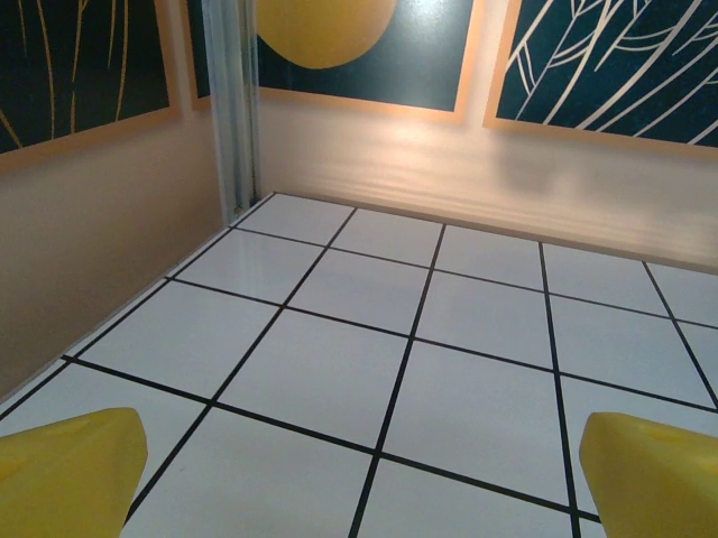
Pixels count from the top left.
Query: Can you tell me which is farther away, the surface at (330, 294) or the surface at (189, 58)?
Result: the surface at (189, 58)
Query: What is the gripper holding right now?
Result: Nothing, it's empty.
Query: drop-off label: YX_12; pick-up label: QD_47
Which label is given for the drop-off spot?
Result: YX_12
Query: Give an estimate of the distance between the metal post located at (230, 101) and the surface at (424, 135).
Result: 21.1 cm
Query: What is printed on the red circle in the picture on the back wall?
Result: The circle is yellow, not red, and looks plain.
Query: Can you tell how far the surface at (692, 212) is from the camera?
Result: 42.3 cm
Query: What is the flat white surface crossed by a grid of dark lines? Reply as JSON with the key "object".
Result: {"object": "tiled surface"}
Query: What is the distance between the camera and the metal post located at (230, 101)?
Result: 47.5 cm
